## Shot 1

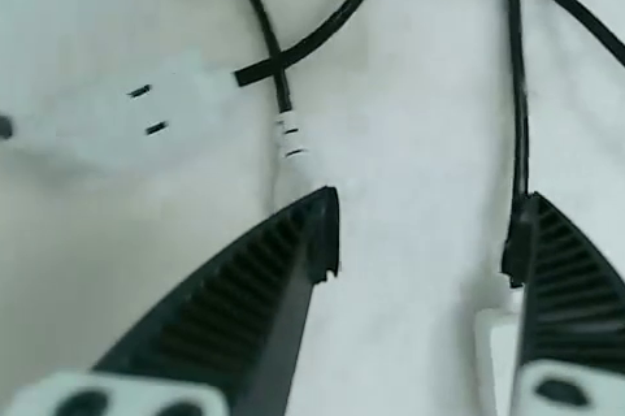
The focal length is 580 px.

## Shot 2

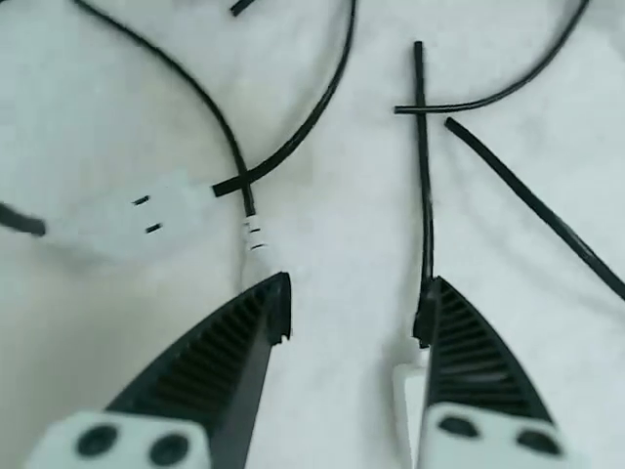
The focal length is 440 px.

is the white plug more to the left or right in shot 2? left
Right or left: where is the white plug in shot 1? left
